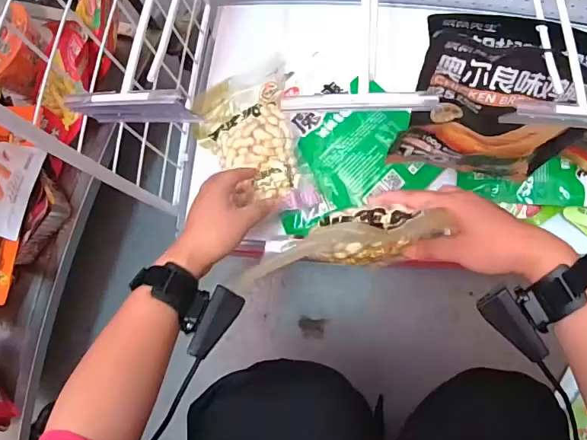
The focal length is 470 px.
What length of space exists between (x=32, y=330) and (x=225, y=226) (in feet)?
1.28

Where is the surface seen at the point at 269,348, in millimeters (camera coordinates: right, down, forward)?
(-40, 199, 711)

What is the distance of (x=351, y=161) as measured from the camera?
21.88 inches

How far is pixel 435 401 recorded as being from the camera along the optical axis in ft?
1.31

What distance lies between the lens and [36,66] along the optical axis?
595mm

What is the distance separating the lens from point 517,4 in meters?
0.55

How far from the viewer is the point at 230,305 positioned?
418 mm

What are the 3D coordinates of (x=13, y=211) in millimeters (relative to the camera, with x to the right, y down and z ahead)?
(-356, -4, 515)

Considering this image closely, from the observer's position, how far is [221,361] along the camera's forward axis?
71.5 cm

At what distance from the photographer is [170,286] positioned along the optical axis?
0.38 m

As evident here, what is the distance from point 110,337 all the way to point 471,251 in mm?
291

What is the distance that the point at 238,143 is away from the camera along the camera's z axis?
554mm

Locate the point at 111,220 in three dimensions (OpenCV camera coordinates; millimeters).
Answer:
(-334, 5, 811)

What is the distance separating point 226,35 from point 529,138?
0.46 meters

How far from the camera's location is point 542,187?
1.668 feet

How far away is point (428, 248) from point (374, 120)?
24.0cm
